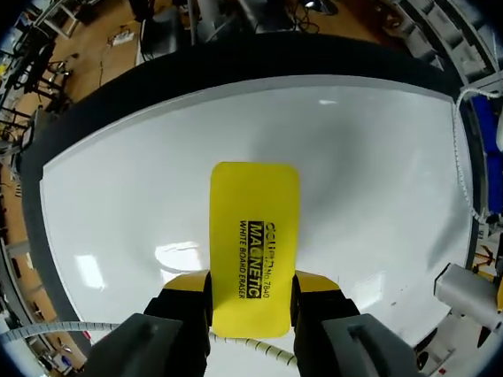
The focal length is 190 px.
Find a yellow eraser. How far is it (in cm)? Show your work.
Position in the image: (253, 196)
Endpoints: (210, 250), (296, 250)
Apparent span = 296 − 210 = 86 px
Real span ≈ 4.3 cm
Distance = focal length × real span ÷ apparent span = 190 × 4.3 ÷ 86 = 9.5 cm
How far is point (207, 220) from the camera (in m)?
0.18
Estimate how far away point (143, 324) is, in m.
0.05
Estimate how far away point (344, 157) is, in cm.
18.2
